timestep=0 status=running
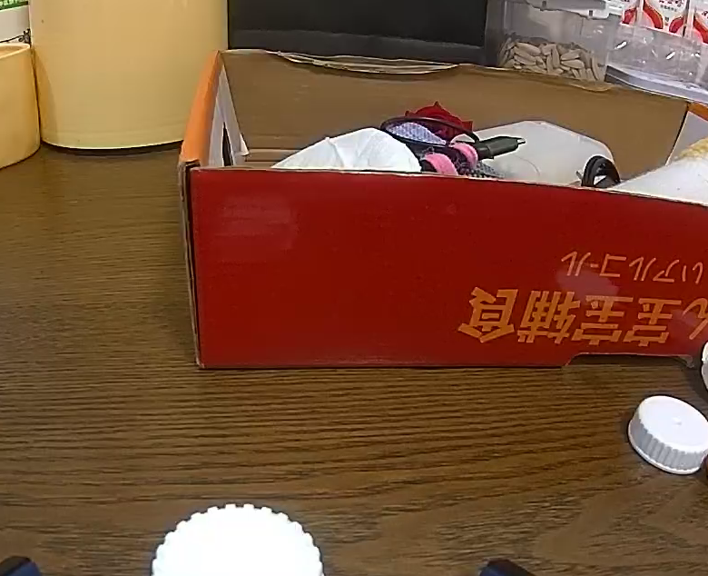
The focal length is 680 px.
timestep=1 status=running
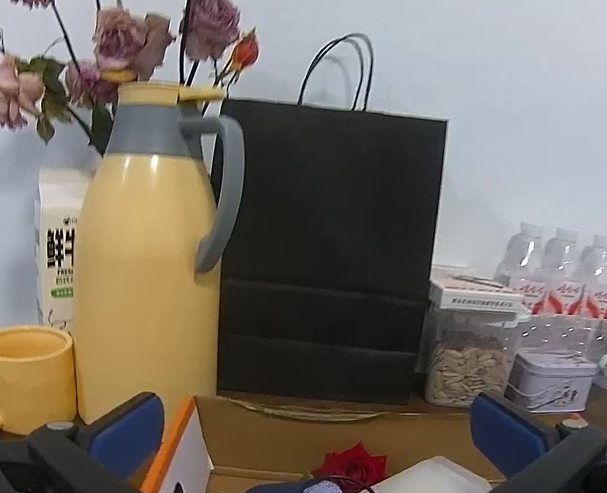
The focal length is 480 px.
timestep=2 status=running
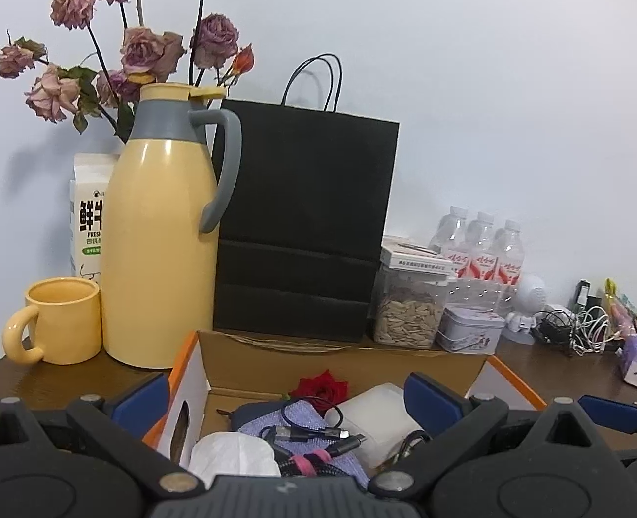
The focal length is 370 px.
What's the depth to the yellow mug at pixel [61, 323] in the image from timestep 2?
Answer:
About 12.6 in.
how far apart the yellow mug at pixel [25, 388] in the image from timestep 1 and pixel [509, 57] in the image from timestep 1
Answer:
It's about 27.6 in.
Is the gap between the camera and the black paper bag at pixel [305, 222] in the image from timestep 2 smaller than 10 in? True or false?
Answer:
False
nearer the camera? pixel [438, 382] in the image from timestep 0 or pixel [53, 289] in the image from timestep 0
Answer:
I'd say pixel [438, 382] in the image from timestep 0.
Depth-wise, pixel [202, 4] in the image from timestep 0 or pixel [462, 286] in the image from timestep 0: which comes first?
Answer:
Pixel [462, 286] in the image from timestep 0 is closer to the camera.
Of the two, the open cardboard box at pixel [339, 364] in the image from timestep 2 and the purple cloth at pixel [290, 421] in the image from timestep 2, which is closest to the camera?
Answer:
That would be the purple cloth.
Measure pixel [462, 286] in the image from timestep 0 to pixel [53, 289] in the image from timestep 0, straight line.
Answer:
My estimate is 6.6 in.
